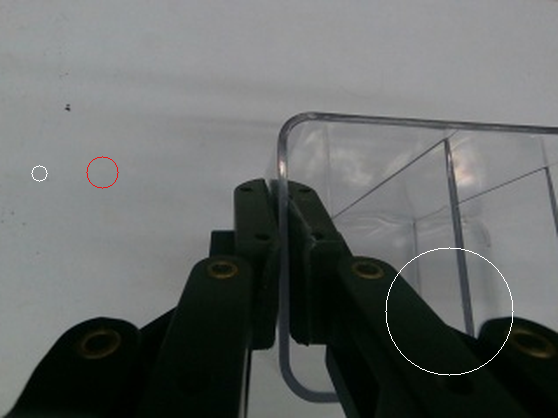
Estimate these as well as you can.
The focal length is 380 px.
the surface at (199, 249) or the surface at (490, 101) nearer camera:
the surface at (199, 249)
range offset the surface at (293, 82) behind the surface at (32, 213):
4cm
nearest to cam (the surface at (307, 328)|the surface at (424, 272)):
the surface at (307, 328)
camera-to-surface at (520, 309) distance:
21cm
